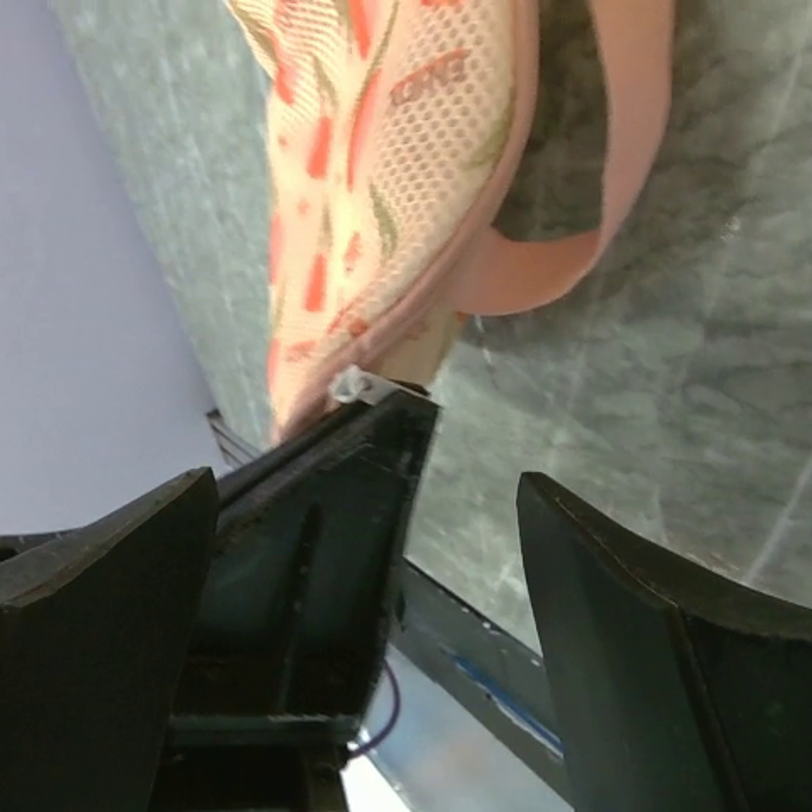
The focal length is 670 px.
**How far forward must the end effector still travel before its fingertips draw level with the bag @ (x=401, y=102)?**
6.5 cm

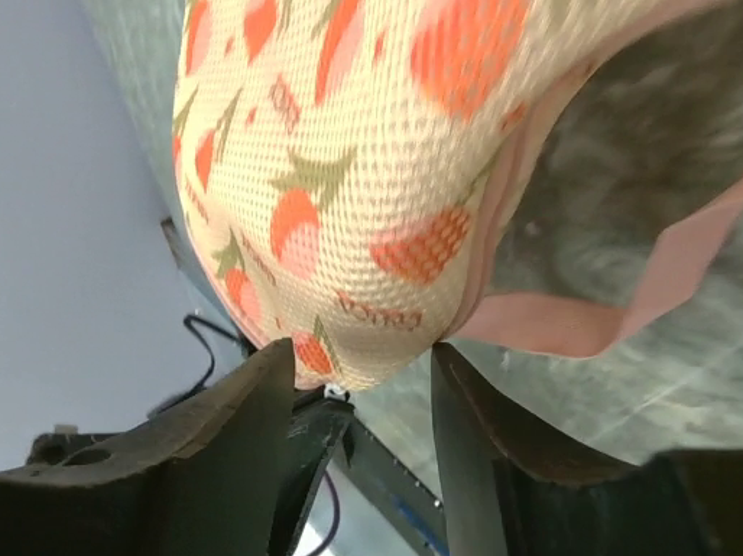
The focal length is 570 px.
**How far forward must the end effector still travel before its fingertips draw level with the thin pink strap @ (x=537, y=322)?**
3.3 cm

